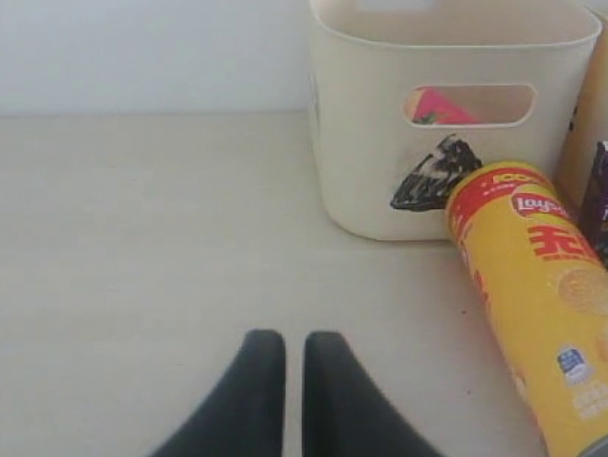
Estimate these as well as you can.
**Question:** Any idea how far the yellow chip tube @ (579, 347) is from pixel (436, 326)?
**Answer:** 11.7 cm

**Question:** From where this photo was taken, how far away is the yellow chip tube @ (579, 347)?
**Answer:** 31.7 cm

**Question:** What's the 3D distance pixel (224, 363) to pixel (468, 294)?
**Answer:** 15.9 cm

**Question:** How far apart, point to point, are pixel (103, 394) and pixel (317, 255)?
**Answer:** 16.9 cm

